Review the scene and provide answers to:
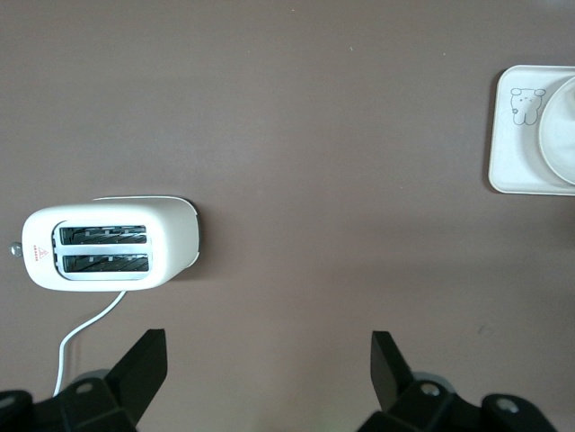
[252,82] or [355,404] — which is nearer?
[252,82]

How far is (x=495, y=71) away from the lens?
60.7cm

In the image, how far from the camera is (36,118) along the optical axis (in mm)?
639

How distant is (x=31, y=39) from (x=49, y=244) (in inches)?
15.61

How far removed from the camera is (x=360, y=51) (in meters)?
0.610

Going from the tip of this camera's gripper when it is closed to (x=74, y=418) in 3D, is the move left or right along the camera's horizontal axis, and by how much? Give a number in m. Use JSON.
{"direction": "left", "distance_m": 0.048}

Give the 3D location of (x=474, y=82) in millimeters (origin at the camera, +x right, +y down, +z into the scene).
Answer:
(326, -243, 610)

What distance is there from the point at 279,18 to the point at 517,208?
0.548 meters

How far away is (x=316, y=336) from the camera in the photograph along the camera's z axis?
0.673 metres

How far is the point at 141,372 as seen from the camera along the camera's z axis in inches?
5.00

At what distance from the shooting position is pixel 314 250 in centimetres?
65.3

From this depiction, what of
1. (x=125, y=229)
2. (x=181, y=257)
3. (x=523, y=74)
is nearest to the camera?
(x=125, y=229)

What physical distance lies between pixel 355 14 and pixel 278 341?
61.3 centimetres

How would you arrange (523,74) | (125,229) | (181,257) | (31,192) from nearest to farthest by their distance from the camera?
(125,229) < (181,257) < (523,74) < (31,192)

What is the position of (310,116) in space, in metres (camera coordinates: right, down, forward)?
(0.036, -0.185, 0.625)

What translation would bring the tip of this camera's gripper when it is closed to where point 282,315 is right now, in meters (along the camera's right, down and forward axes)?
(-0.005, 0.121, 0.506)

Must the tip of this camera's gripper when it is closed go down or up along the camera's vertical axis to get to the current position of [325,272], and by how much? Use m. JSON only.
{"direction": "down", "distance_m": 0.036}

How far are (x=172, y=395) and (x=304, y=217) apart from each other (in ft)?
1.466

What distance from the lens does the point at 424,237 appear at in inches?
25.36

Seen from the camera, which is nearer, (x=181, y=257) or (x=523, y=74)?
(x=181, y=257)

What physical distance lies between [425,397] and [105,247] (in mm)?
520

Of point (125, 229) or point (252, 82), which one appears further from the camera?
point (252, 82)

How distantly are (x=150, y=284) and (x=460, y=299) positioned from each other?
0.551 meters

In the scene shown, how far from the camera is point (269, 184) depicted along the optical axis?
0.641 m

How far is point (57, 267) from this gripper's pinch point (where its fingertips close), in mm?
485

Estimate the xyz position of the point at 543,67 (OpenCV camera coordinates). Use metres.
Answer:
(0.439, -0.265, 0.599)

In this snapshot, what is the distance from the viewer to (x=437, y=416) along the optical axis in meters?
0.093
